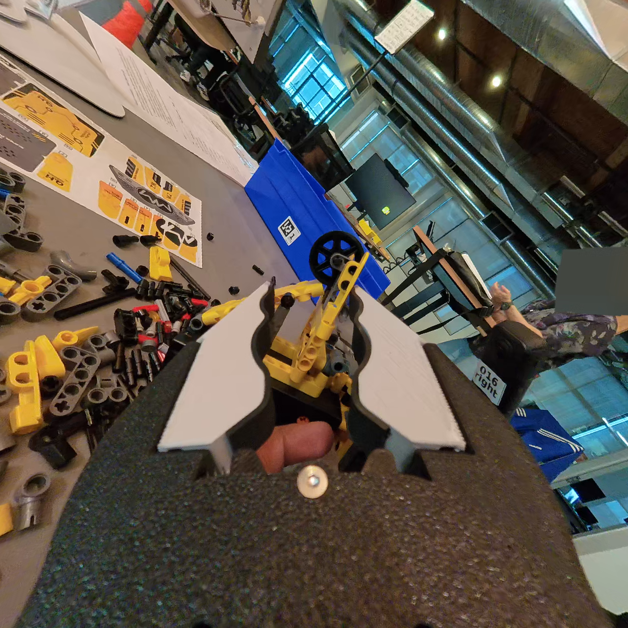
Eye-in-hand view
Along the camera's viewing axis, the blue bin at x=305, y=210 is 422mm out.
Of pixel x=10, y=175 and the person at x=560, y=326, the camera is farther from the person at x=560, y=326.
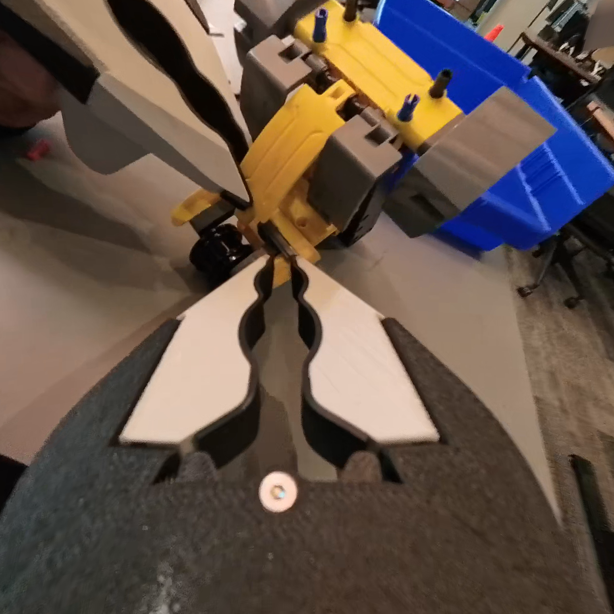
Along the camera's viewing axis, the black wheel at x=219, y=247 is 154mm out.
